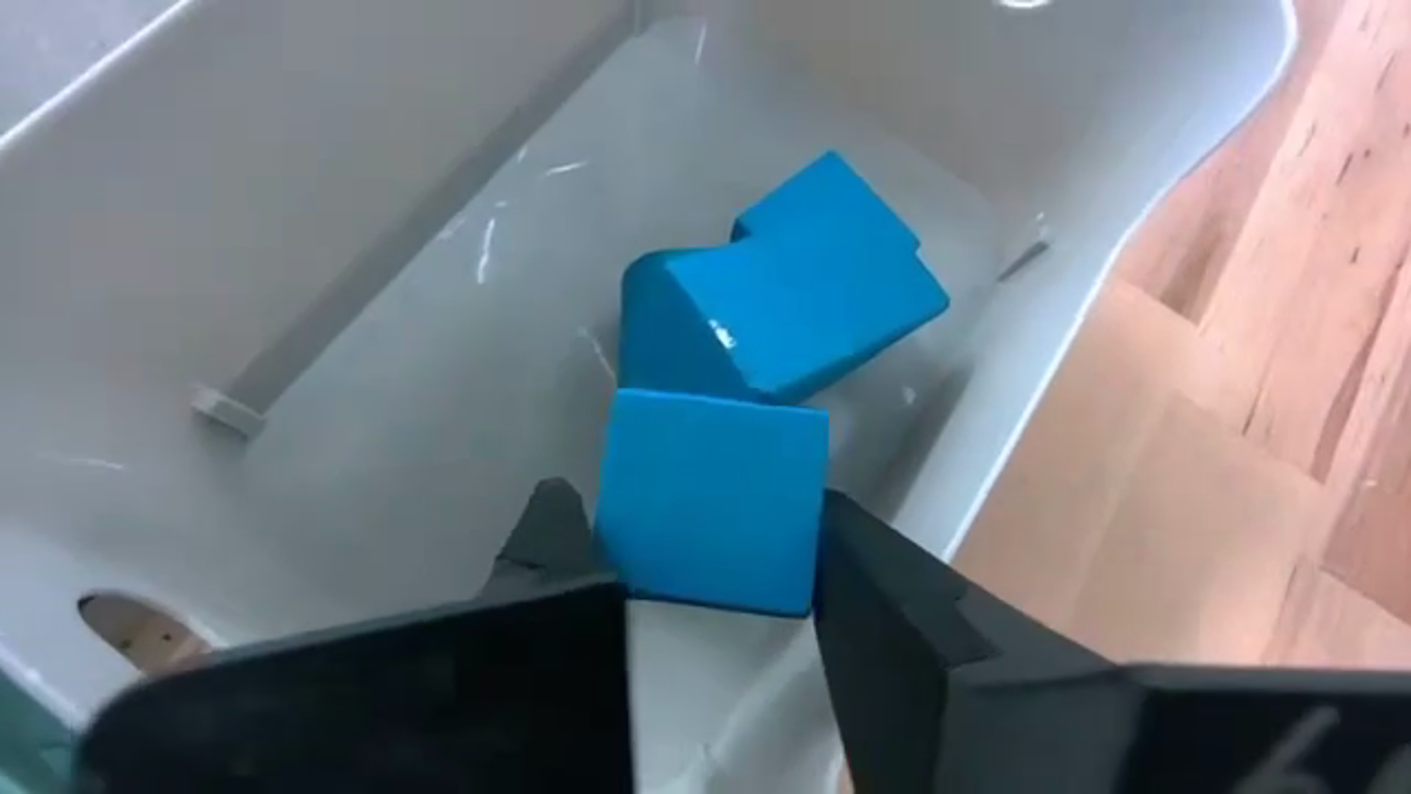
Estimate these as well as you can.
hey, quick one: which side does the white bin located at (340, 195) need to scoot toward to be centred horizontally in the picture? right
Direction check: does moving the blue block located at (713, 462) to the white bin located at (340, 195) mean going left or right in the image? left
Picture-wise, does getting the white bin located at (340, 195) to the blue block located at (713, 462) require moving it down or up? down
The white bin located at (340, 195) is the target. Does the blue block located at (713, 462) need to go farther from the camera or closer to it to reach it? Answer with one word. farther
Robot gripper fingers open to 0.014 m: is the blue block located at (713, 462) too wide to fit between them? yes
